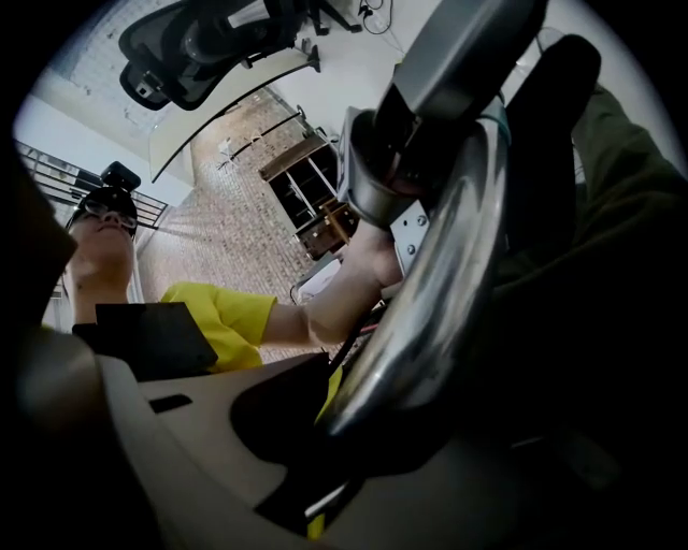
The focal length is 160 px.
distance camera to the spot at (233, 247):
232.7 cm.
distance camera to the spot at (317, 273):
154.2 cm.
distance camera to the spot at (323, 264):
155.6 cm.
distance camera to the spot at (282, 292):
221.1 cm.
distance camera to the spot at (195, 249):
244.2 cm.
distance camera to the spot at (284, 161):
160.9 cm.
